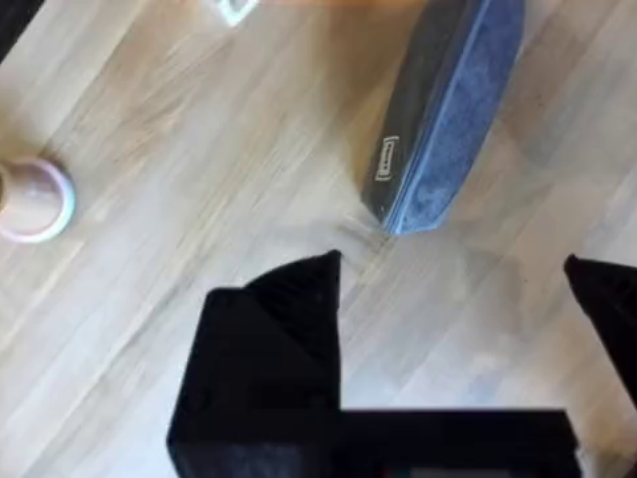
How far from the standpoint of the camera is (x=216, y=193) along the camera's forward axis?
0.47m

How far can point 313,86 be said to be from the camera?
460 millimetres

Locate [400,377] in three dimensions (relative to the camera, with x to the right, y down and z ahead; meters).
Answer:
(0.075, 0.126, 0.436)

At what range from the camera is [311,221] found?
45.4 cm

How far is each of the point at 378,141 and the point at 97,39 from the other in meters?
0.30

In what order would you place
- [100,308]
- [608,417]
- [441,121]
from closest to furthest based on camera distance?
[441,121] < [608,417] < [100,308]

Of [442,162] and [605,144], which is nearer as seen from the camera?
[442,162]

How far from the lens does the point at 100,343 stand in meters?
0.47

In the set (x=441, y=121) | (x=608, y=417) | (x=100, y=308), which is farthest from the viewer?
(x=100, y=308)

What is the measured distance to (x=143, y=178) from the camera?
1.557 ft

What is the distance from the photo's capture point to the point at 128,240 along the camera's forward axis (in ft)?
1.55

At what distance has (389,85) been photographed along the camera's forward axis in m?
0.45

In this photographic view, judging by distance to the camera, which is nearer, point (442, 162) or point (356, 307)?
point (442, 162)

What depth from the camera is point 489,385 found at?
42.7 cm

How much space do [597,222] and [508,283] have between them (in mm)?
96

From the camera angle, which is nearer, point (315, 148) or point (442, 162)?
point (442, 162)

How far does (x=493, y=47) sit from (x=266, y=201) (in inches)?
9.24

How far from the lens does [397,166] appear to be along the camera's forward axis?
382mm

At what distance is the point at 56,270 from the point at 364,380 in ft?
1.03

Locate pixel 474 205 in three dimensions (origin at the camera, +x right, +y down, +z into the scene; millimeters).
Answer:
(143, -31, 437)

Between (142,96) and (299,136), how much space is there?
0.16 metres

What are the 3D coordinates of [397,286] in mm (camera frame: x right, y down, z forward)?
(73, 43, 441)

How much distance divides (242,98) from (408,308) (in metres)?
0.25
